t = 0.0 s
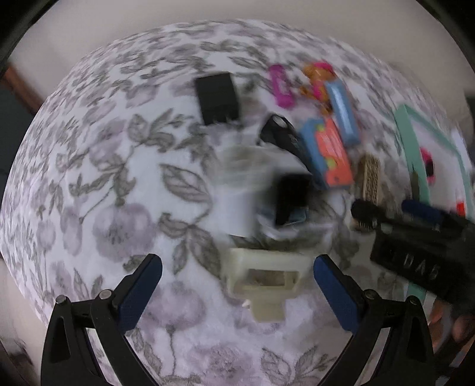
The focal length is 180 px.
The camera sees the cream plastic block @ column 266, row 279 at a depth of 127 mm.
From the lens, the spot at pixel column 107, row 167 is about 162 mm away.
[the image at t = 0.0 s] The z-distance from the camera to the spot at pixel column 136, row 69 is 211 mm.
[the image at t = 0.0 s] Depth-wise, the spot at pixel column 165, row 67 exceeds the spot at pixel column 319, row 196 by 56 mm.
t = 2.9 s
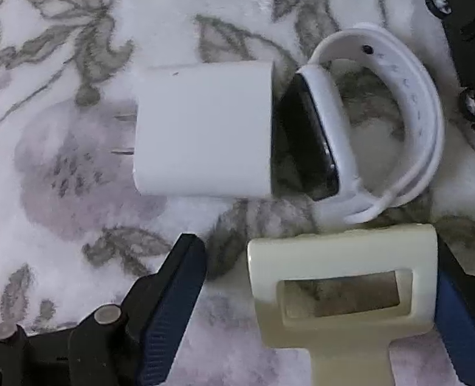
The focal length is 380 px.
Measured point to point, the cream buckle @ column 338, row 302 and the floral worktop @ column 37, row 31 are 177 mm apart.
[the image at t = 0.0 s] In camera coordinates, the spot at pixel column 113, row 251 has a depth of 139 mm.
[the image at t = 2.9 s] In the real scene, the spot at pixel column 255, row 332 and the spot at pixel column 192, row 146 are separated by 67 mm, point to point.
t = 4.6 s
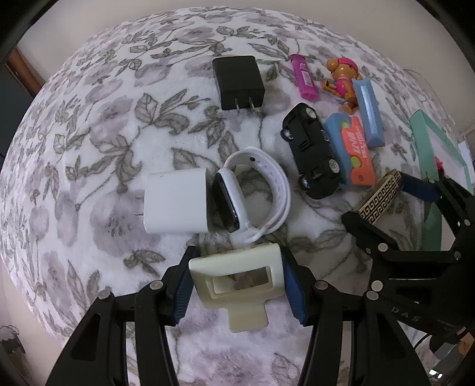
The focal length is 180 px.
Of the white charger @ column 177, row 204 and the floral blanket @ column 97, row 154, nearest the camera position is the white charger.
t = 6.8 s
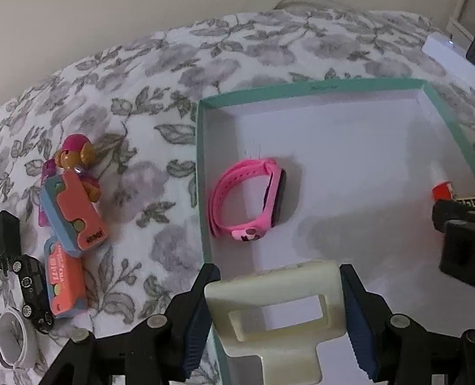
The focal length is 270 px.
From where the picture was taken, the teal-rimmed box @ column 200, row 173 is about 193 mm away.
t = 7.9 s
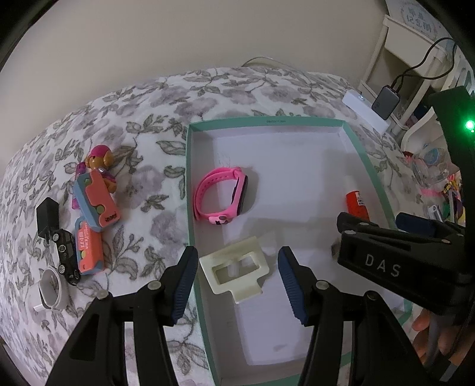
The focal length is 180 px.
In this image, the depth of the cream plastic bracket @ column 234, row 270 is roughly 166 mm.
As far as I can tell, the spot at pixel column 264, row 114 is 260 mm from the camera.
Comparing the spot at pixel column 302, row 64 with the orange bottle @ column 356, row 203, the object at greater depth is the spot at pixel column 302, row 64.
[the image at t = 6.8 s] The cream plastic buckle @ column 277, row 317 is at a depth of 162 mm.
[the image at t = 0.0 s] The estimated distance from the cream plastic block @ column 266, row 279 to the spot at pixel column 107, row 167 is 194 mm.
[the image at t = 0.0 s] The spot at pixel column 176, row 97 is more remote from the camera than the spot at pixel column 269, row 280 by 57 mm.
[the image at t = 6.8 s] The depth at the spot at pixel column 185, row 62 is 310 mm.
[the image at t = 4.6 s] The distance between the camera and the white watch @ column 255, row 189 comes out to 135 mm.
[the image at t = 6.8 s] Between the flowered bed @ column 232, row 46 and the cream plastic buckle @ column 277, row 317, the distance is 313 mm.
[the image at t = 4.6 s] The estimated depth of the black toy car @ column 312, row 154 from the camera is 122 mm.
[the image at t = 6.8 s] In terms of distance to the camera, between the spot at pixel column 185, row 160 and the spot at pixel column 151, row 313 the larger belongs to the spot at pixel column 185, row 160.
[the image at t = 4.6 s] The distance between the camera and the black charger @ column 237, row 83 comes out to 128 mm.
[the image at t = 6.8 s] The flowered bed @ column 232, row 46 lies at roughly 313 mm from the camera.
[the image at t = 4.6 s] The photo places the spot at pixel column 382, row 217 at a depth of 131 mm.
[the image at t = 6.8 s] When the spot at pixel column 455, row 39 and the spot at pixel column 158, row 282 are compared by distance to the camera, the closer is the spot at pixel column 158, row 282.
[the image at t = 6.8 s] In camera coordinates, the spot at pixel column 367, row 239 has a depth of 176 mm.
